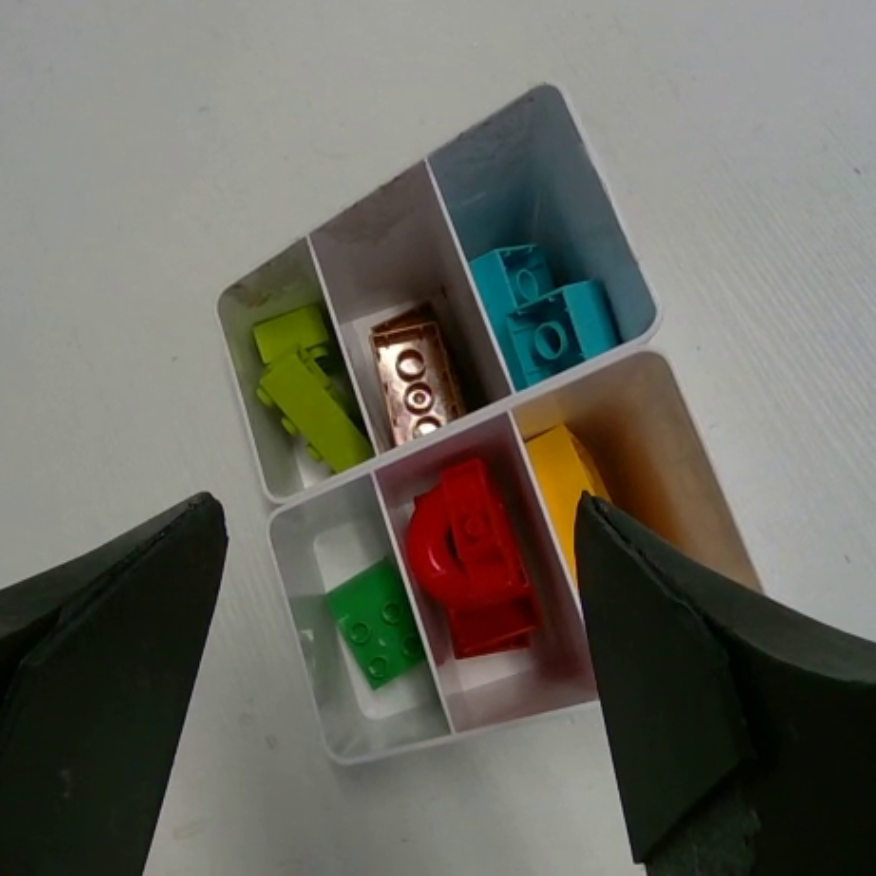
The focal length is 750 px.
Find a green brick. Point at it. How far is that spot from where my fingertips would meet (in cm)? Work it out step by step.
Where the fingertips would meet: at (398, 513), depth ≈ 14.9 cm
Green brick: at (373, 609), depth ≈ 31.8 cm
Ahead = object depth - fingertip depth = 31.8 - 14.9 = 16.9 cm
Right of the fingertips ≈ -1.8 cm
Down from the fingertips ≈ 5.9 cm
Distance = √(ahead² + right² + down²) = √(16.9² + (-1.8)² + 5.9²) = 18.0 cm
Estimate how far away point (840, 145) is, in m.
0.374
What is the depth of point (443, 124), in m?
0.394
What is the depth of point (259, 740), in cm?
33.3
